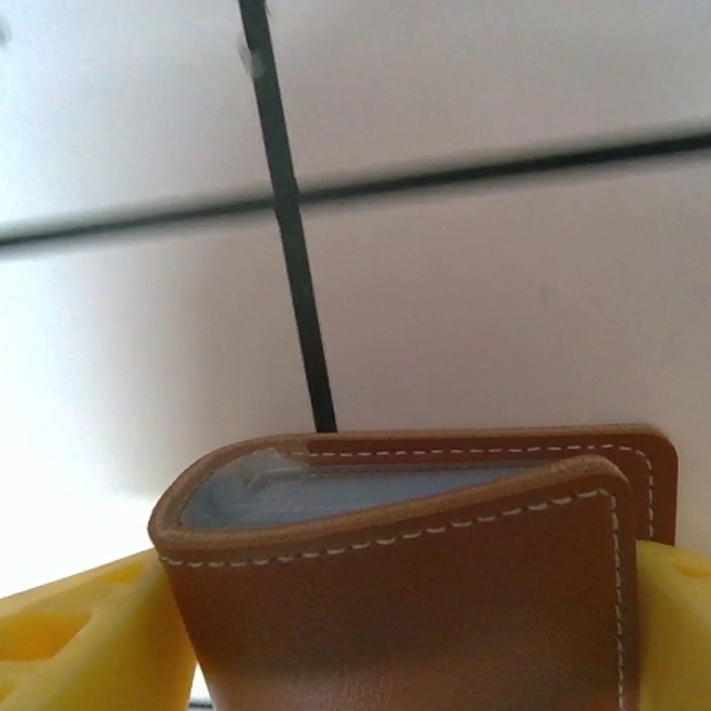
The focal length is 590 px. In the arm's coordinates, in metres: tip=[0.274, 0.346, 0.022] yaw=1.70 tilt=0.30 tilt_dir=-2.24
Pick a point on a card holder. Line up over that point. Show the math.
Card holder: pixel (424, 608)
Where the gripper would land: (406, 577)
Gap right in the image: about 0.006 m
Gap up in the image: about 0.005 m (as if seen from straight overhead; perspective puts the point's pixel below the landing spot)
Image right, in the arm's axes = (cos(yaw), sin(yaw)) = (cos(1.70), sin(1.70)) = (-0.129, 0.992)
Image up, in the arm's axes = (-sin(yaw), cos(yaw)) = (-0.992, -0.129)
Move = gap right * image right + gap up * image up = 0.006 * (-0.129, 0.992) + 0.005 * (-0.992, -0.129) = (-0.006, 0.005) m
Goal = tip + move = (0.274, 0.346) + (-0.006, 0.005) = (0.268, 0.351) m
Distance to move = sqrt((-0.006)^2 + 0.005^2) = 0.008 m
Lined up before the move (within 0.02 m)? 0.008 < 0.02, so yes
